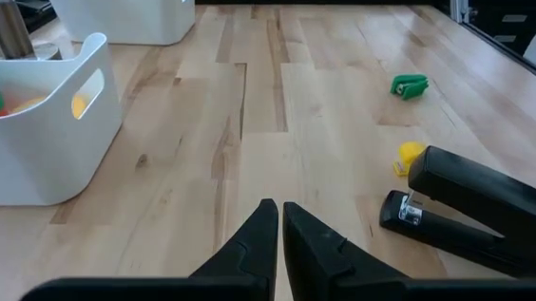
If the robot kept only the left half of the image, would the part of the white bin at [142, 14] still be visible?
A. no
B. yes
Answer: B
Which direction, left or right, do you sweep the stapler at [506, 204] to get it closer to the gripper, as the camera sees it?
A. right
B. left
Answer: B
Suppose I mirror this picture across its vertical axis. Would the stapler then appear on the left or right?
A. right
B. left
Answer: B
